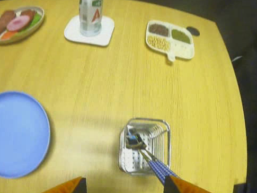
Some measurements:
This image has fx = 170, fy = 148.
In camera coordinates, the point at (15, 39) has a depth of 41 cm.
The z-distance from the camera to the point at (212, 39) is 57 cm.
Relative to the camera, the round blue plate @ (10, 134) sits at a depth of 30 cm.
